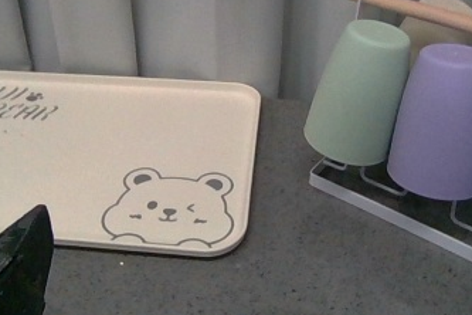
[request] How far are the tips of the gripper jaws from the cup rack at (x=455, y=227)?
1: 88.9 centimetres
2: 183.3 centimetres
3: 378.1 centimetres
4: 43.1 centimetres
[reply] 4
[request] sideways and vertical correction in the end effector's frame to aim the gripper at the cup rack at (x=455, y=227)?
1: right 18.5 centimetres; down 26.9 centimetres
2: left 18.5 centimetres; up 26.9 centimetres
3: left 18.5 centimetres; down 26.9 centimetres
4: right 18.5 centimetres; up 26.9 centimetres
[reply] 1
